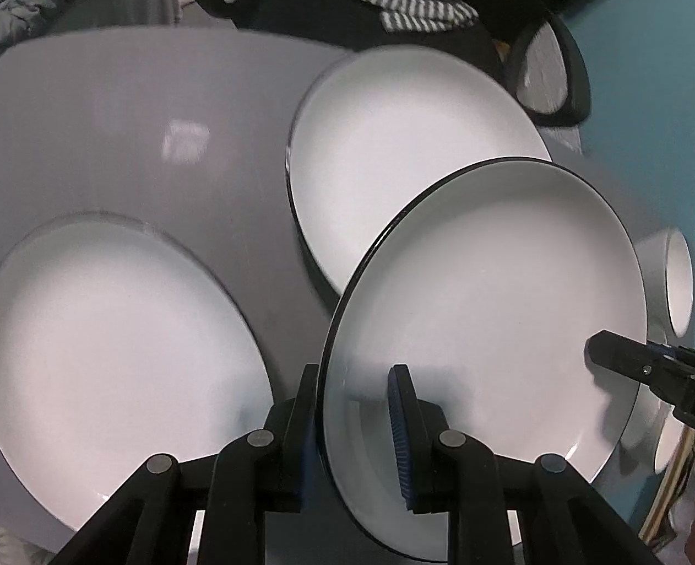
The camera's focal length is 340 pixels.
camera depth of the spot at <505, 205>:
12 cm.
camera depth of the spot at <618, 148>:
55 cm.
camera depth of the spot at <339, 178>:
19 cm.
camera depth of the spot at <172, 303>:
16 cm.
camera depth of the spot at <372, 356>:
12 cm.
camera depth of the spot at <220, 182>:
17 cm.
